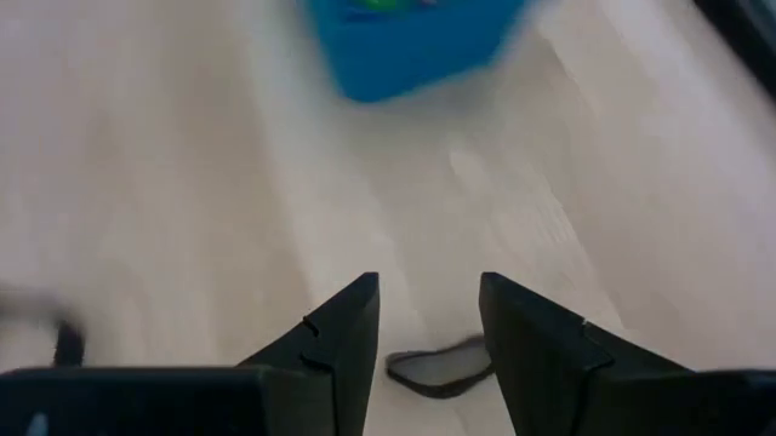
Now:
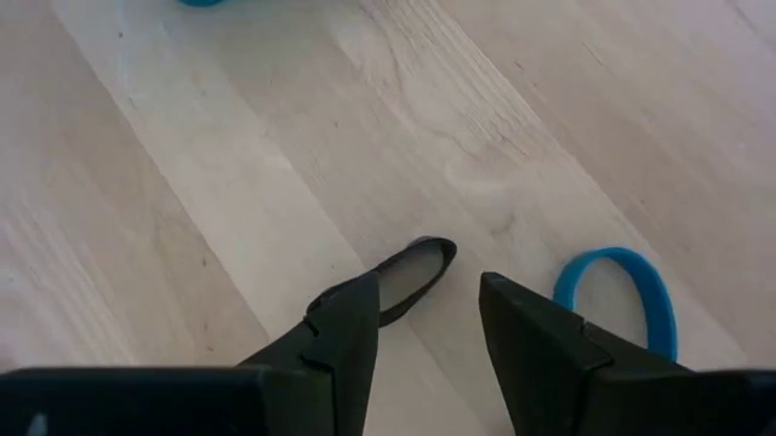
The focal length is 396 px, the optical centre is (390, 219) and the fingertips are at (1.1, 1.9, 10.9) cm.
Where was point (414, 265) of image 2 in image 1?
[469, 355]
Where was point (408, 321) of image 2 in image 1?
[455, 407]
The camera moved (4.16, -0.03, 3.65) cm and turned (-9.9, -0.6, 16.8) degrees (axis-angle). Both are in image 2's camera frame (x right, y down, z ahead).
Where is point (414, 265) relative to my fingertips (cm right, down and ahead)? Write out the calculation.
Same point in image 1: (469, 355)
Lens distortion: small
Corrected for the turn = (469, 355) rotated by (9.9, 0.6, -16.8) degrees = (495, 256)
Disparity in x = 495 - 414 = 81 px
Pixels from centre = 495 - 390 = 105 px
Depth = (focal length * move right - pixels from centre * move ahead) / disparity = (396 * 4.16 - 105 * 3.65) / 81 = (1647.36 - 383.25) / 81 = 1264.11 / 81 = 15.6 cm
Right of the camera = (x - centre x) * depth / focal length = (414 - 390) * 15.6 / 396 = 0.9 cm
Down from the camera = (y - centre y) * depth / focal length = (265 - 219) * 15.6 / 396 = 1.8 cm
Offset = (right, down, depth) - fingertips = (0.9, 1.8, 15.6) - (1.1, 1.9, 10.9) = (-0.2, -0.1, 4.7) cm
Would closing now pinch that exact spot? no
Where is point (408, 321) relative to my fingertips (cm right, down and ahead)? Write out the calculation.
Same point in image 1: (455, 407)
Lens distortion: small
Corrected for the turn = (455, 407) rotated by (9.9, 0.6, -16.8) degrees = (494, 305)
Disparity in x = 494 - 408 = 86 px
Pixels from centre = 494 - 390 = 104 px
Depth = (focal length * move right - pixels from centre * move ahead) / disparity = (396 * 4.16 - 104 * 3.65) / 86 = (1647.36 - 379.6) / 86 = 1267.76 / 86 = 14.7 cm
Right of the camera = (x - centre x) * depth / focal length = (408 - 390) * 14.7 / 396 = 0.7 cm
Down from the camera = (y - centre y) * depth / focal length = (321 - 219) * 14.7 / 396 = 3.8 cm
Offset = (right, down, depth) - fingertips = (0.7, 3.8, 14.7) - (1.1, 1.9, 10.9) = (-0.4, 1.9, 3.8) cm
Would closing now pinch that exact spot? no
